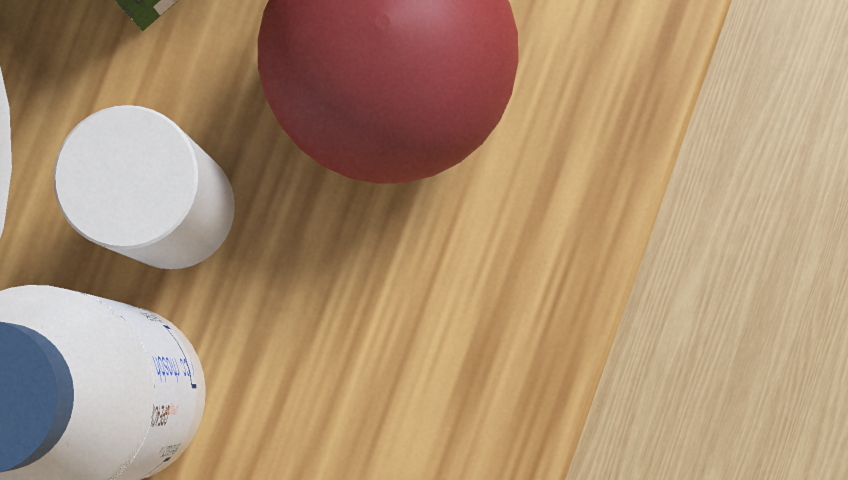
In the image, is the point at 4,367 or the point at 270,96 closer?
the point at 4,367

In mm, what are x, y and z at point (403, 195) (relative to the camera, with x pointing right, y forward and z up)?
(-6, 412, 12)

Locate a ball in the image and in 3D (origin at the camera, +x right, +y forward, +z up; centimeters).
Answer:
[388, 81], at (-0.8, 35.1, 3.7)

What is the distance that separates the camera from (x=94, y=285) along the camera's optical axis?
0.41 metres

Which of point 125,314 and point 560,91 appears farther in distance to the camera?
point 560,91

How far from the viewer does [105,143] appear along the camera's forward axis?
0.35 metres

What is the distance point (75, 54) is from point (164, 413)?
4.73 inches

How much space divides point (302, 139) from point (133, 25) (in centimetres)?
7.8

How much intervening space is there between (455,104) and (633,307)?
0.88 meters

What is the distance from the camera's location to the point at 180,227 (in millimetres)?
355

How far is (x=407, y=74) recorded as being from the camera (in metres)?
0.35

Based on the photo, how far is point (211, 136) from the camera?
41.5 centimetres

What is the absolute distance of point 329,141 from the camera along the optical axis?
1.194ft

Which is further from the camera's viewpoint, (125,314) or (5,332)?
(125,314)

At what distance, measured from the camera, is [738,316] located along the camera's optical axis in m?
1.22

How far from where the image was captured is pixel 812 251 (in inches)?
48.20

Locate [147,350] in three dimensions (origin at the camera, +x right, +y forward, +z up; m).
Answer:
(-0.063, 0.340, -0.025)

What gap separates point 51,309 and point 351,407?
112 millimetres
